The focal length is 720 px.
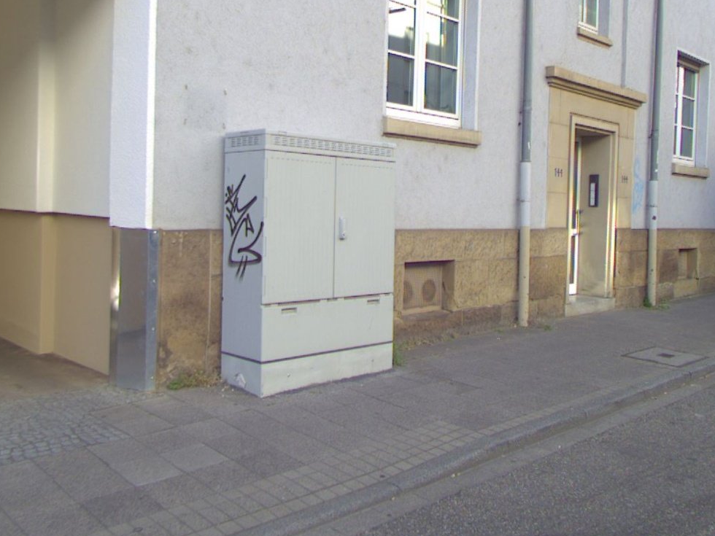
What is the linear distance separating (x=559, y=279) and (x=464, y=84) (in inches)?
109

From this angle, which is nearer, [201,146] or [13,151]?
[201,146]

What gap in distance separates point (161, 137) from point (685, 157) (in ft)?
33.1

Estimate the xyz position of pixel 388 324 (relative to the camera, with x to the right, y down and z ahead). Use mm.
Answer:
(292, 504, 6881)

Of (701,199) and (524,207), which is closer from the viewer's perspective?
(524,207)

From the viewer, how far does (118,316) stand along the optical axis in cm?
522

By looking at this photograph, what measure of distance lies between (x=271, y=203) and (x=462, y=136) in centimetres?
307

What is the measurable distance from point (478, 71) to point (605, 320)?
3.40 m

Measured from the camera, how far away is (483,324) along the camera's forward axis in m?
7.97

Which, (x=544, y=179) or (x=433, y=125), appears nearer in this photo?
(x=433, y=125)

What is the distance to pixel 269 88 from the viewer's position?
5.70 metres

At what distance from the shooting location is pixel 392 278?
238 inches

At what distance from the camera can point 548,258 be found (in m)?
8.87

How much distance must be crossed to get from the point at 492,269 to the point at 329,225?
3064 mm

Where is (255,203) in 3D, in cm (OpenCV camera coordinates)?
(-72, -44, 514)

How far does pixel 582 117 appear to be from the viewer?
9295 mm

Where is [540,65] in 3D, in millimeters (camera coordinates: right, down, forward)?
(2187, -2323, 8573)

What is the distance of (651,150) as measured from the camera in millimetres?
10800

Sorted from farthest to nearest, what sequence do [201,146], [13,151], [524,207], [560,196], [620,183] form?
[620,183] > [560,196] > [524,207] > [13,151] > [201,146]

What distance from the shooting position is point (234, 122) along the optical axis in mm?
5487

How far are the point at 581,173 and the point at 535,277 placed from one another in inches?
95.8

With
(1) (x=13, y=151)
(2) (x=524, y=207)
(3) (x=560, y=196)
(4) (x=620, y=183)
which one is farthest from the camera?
(4) (x=620, y=183)

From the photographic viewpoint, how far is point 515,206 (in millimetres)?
8369
